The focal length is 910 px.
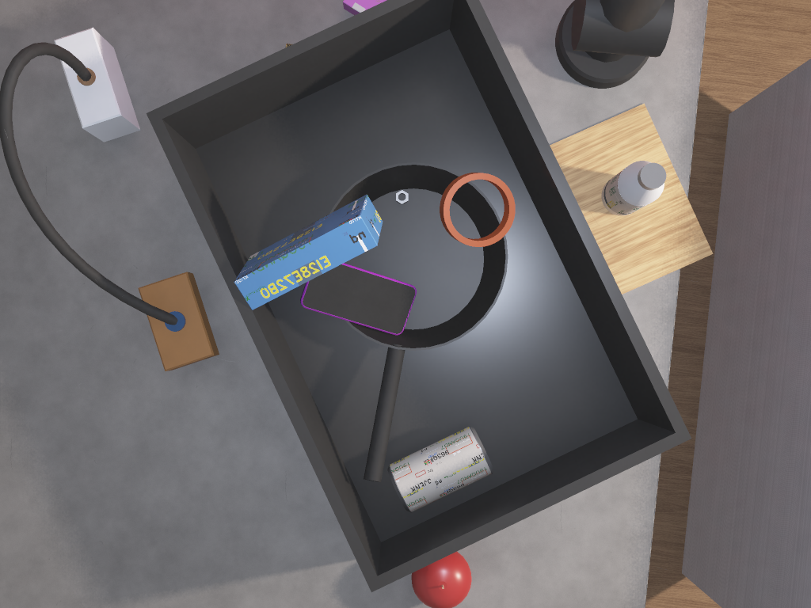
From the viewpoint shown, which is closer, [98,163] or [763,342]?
[98,163]

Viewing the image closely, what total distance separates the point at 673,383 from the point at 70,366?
50.93 inches

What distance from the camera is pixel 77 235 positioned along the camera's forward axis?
1206mm

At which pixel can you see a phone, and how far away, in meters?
(360, 298), 1.148 meters

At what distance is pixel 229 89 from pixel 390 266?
0.308m

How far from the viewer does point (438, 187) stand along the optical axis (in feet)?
3.908

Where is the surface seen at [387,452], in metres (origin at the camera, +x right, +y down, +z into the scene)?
(-0.023, 0.195, 1.193)

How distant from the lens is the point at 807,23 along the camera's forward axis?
201.1cm

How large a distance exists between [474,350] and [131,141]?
0.532 metres

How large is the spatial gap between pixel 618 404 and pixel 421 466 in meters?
0.276

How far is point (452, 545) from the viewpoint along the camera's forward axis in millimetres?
1024

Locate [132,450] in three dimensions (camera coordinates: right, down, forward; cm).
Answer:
(-35.8, 19.3, 119.6)

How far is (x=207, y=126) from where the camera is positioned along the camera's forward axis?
1.139 meters

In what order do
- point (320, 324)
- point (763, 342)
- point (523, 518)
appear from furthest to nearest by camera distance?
point (763, 342) → point (320, 324) → point (523, 518)

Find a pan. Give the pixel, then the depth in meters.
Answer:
[428,266], 1.198 meters

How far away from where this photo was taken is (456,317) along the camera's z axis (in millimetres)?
1190

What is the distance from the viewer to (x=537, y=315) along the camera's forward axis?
120.0cm

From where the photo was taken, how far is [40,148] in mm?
1210

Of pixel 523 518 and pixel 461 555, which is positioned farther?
pixel 461 555
